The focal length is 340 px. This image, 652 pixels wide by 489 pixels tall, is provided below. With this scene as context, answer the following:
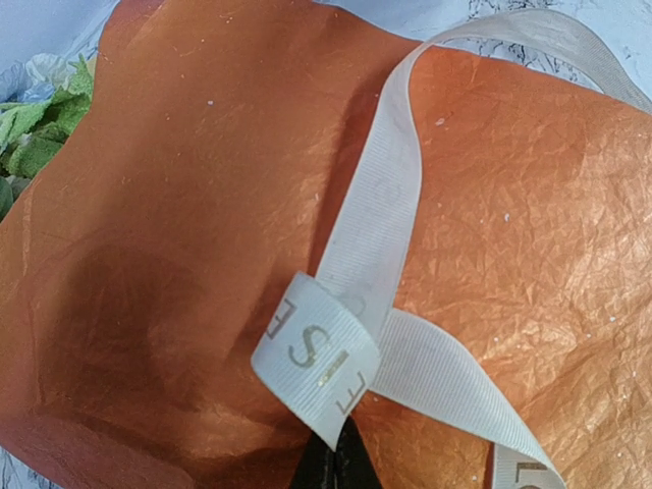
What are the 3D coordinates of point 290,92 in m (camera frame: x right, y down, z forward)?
(-0.014, -0.055, 0.110)

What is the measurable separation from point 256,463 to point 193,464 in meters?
0.018

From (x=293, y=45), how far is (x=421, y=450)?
140mm

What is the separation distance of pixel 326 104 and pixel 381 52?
0.030 meters

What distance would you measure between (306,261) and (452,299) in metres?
0.042

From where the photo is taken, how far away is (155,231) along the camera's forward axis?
0.099 meters

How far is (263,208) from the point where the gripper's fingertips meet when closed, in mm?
69

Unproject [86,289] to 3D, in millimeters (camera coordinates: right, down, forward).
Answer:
(-78, 12, 90)

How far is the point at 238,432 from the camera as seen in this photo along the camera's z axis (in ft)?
0.278

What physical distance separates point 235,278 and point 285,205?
0.084 ft

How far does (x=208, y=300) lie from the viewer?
9.4cm

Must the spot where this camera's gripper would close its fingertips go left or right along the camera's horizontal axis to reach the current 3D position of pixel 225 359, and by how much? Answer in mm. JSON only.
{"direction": "left", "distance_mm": 31}

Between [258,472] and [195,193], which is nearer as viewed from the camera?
[258,472]

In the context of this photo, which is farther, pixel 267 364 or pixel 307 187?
pixel 307 187

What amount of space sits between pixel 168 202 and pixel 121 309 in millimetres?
37

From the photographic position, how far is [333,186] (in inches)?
3.91

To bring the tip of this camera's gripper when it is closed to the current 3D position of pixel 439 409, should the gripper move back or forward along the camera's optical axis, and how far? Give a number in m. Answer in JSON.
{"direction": "back", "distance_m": 0.018}

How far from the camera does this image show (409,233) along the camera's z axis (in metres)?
0.093

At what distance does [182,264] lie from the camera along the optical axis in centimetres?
9.7

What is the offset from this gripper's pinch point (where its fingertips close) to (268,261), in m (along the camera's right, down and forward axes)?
(-0.019, -0.050, 0.002)

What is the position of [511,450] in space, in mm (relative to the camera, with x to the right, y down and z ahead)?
(47, 52, 71)

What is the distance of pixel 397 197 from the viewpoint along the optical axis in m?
0.093

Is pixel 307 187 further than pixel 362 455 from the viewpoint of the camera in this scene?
Yes

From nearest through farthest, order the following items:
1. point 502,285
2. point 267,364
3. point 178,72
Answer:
point 267,364 → point 502,285 → point 178,72

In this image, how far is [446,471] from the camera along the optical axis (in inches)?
3.02

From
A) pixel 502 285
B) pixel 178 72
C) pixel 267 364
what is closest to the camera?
pixel 267 364

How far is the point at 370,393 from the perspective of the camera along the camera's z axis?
8.3 cm
